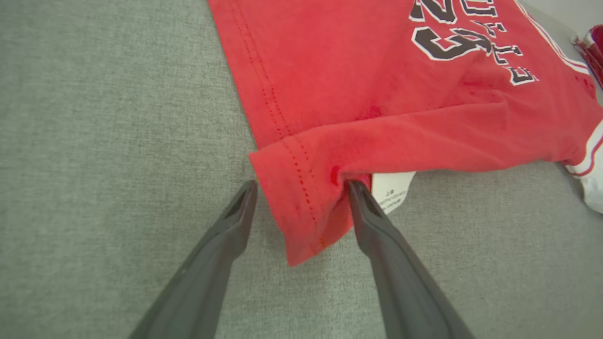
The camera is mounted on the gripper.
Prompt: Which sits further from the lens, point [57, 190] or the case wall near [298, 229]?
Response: I don't see any case wall in this image.

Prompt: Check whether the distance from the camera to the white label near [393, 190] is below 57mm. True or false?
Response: false

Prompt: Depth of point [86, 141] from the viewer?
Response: roughly 91mm

